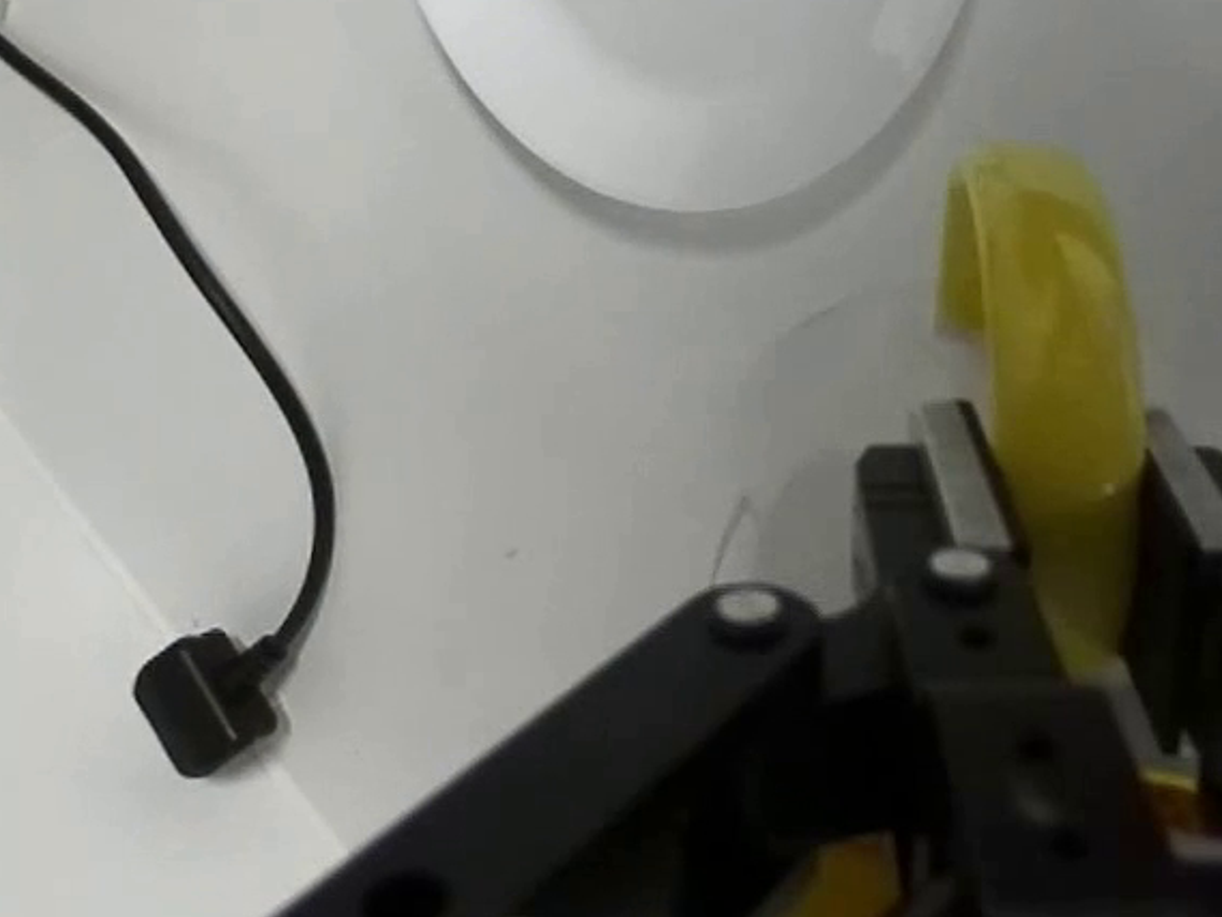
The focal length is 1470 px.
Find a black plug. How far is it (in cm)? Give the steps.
Position in the image: (207, 707)
Edges: (156, 733), (270, 657)
Apparent size = √((270 - 156)² + (733 - 657)²) = 137 px
Physical size ≈ 5.3 cm
Distance = focal length · physical size / apparent size = 1470 · 5.3 / 137 = 56.9 cm
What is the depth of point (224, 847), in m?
0.568
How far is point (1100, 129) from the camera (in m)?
0.311
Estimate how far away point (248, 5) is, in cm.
47.0
